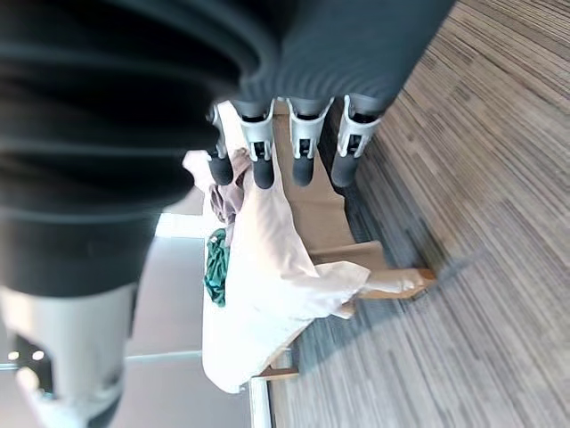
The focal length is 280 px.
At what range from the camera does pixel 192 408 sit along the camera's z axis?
1.851 metres

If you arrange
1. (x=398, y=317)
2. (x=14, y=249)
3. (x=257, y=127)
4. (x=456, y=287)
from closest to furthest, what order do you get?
(x=14, y=249) < (x=257, y=127) < (x=456, y=287) < (x=398, y=317)

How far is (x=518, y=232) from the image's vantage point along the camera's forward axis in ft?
2.119

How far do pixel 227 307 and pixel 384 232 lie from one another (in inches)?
24.42

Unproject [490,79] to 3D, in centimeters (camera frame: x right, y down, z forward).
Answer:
(56.5, -38.2, 72.5)

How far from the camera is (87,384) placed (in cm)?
13.5

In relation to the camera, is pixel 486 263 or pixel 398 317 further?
pixel 398 317

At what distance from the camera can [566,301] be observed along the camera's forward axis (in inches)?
22.04

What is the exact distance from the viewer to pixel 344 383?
119.8cm

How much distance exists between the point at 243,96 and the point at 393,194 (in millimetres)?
1024

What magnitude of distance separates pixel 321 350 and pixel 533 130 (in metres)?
1.162

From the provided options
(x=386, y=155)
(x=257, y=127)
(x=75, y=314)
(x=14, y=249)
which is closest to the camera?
(x=14, y=249)

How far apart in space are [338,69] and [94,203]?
74 millimetres

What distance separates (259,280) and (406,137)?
2.333ft

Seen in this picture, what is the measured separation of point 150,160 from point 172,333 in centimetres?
225.5

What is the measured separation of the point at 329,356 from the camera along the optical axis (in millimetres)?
1314

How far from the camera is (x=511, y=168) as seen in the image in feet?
2.191

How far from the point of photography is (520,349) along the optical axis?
62.8 cm

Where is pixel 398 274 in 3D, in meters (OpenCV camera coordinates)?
(0.336, 0.123, 0.746)

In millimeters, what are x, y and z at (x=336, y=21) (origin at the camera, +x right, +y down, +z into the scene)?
(16, -50, 69)

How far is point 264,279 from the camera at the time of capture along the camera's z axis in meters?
0.699

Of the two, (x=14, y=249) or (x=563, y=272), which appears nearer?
(x=14, y=249)
